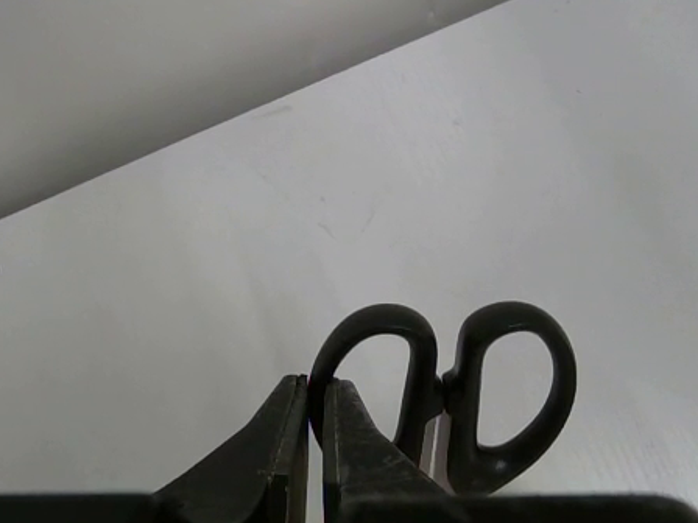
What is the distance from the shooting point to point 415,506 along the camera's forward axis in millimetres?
32

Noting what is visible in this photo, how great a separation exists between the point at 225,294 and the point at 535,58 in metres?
0.23

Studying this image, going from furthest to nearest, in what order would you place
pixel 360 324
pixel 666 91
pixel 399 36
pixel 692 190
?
pixel 399 36 → pixel 666 91 → pixel 692 190 → pixel 360 324

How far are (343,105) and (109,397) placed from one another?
215mm

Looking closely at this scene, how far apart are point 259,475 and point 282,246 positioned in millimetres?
270

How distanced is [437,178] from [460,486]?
210 millimetres

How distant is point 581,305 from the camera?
316 millimetres

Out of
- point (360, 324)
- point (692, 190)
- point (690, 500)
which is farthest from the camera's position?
point (692, 190)

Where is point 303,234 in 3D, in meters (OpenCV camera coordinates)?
(-0.026, -0.015, 0.347)

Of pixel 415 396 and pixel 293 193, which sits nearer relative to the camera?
pixel 415 396

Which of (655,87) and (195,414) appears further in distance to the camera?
(655,87)

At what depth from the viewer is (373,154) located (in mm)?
358

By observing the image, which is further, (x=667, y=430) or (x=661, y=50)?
(x=661, y=50)

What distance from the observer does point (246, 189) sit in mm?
361

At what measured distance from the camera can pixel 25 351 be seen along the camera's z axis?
344mm

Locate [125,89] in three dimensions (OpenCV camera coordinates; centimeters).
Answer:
(-13.1, -10.0, 36.2)

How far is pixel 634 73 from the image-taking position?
0.36 meters

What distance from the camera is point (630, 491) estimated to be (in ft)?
0.93

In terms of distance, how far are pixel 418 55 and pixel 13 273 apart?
276 mm

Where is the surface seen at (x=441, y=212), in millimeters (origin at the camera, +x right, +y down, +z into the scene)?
(51, -27, 342)

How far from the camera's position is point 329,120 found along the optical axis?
0.37 meters

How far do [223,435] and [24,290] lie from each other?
0.500 feet

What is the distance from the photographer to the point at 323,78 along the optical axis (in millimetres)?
394
